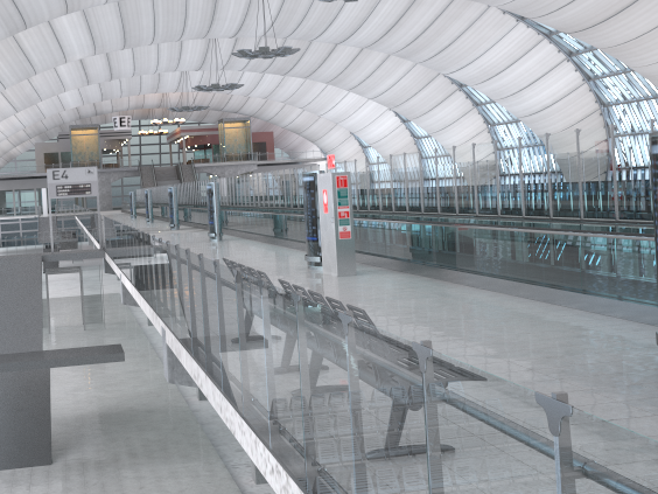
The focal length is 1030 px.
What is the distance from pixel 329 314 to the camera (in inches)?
188

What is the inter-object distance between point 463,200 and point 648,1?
115ft

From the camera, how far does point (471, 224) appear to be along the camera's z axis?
1530 cm

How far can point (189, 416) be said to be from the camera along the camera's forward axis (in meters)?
30.7

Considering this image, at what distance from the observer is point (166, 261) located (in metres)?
12.2

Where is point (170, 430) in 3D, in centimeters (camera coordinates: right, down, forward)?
(-442, 510, 2901)

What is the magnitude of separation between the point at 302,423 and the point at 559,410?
9.90 feet

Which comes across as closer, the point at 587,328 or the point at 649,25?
the point at 587,328

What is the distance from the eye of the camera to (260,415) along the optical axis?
6.70 meters

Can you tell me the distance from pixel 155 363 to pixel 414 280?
2537 cm

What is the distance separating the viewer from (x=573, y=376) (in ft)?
27.3

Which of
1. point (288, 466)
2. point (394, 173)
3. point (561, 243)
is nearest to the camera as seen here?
point (288, 466)

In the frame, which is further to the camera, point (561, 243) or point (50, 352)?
point (50, 352)

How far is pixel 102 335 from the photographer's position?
4920 cm

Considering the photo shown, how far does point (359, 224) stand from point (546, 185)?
5.52 metres

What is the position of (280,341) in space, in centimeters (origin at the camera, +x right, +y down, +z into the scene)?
(-28, 54, 591)

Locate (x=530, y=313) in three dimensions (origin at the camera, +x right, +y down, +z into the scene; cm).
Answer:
(230, 76, 1210)

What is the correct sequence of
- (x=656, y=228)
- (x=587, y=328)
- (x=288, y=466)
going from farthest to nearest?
(x=587, y=328)
(x=656, y=228)
(x=288, y=466)

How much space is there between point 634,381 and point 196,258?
387 cm

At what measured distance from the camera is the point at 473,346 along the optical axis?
10020 millimetres

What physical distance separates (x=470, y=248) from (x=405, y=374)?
39.0ft

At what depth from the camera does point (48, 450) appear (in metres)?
26.5

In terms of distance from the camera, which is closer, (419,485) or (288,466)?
(419,485)
